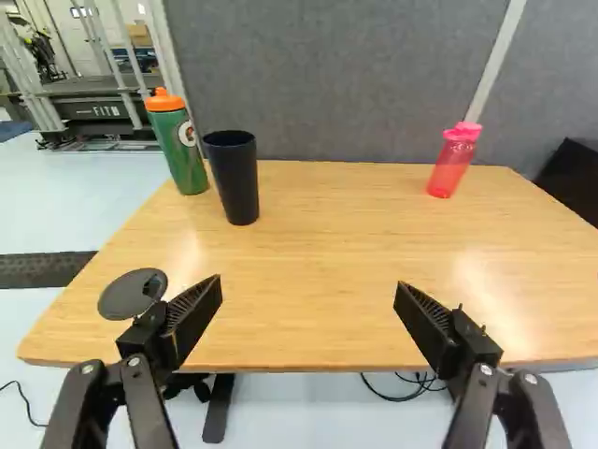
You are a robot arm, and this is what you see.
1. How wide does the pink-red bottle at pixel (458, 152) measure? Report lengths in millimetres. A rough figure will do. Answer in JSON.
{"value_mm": 67}
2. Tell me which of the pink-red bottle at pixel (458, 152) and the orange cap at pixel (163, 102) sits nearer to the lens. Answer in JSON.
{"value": "orange cap"}
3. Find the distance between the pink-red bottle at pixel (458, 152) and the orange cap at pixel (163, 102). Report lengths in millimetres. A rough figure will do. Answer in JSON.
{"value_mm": 636}
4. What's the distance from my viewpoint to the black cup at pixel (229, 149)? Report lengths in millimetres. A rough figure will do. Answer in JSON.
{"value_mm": 361}
